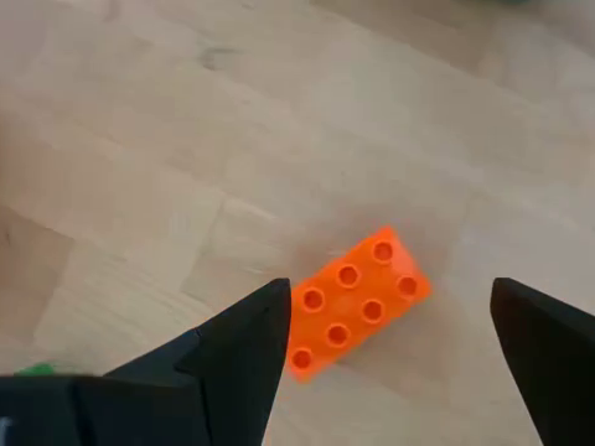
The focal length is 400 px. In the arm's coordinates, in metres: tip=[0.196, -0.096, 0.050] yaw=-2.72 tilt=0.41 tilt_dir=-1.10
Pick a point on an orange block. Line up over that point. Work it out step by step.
Orange block: pixel (353, 301)
Spot straight below the gripper: (384, 282)
Offset right in the image ≈ -0.011 m
Offset up in the image ≈ -0.007 m
Image right, in the arm's axes = (cos(yaw), sin(yaw)) = (cos(-2.72), sin(-2.72)) = (-0.912, -0.409)
Image up, in the arm's axes = (-sin(yaw), cos(yaw)) = (0.409, -0.912)
Move = offset right · image right + offset up · image up = -0.011 · (-0.912, -0.409) + (-0.007) · (0.409, -0.912) = (0.007, 0.011) m
Target = tip + move = (0.196, -0.096) + (0.007, 0.011) = (0.203, -0.085) m
Distance to move = √(0.007² + 0.011²) = 0.013 m
Lined up before moving (within 0.02 m)? 0.013 < 0.02, so yes
